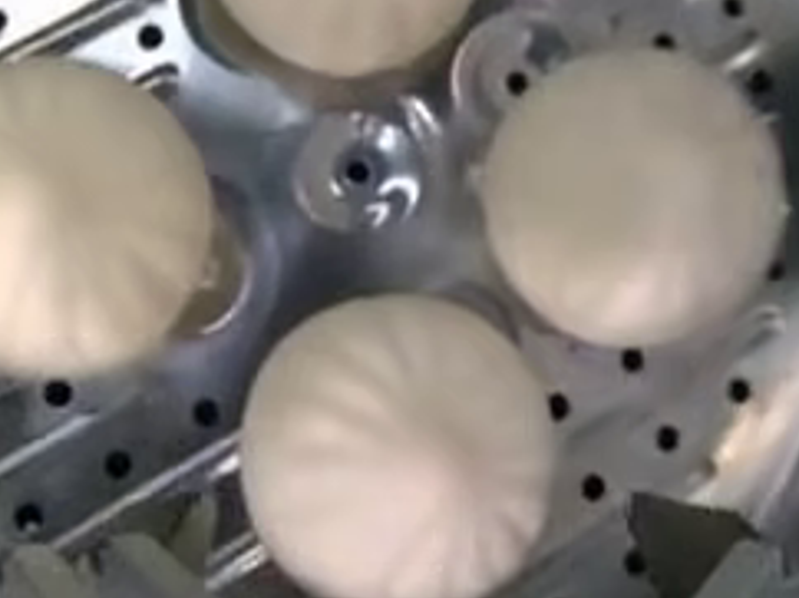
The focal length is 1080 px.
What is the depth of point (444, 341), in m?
0.248
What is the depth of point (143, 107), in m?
0.249
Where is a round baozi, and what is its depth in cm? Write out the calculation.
Location: (44, 209)
Opposite edges: (44, 57), (44, 374)
Span in the image = 374 - 57 = 317 px
True span ~ 7.1 cm
Distance = focal length * true span / span in the image = 1080 * 7.1 / 317 = 24.2 cm
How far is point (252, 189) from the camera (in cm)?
28.3
